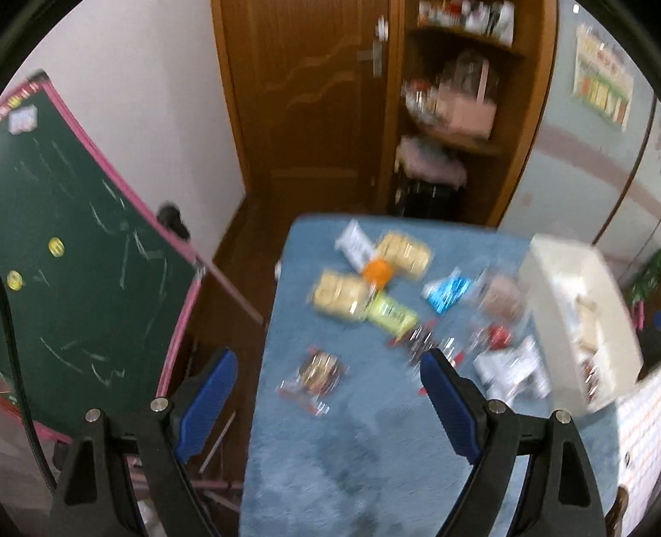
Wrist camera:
range to pixel (360, 190) ... 160 cm
further back: pixel (456, 90) or pixel (201, 339) ... pixel (201, 339)
nearer item, pixel (139, 328) vs pixel (408, 202) ... pixel (139, 328)
camera range to pixel (440, 193) ... 108 cm
pixel (269, 129) depth estimate ... 131 cm
spatial distance pixel (408, 202) to pixel (201, 339) ... 115 cm
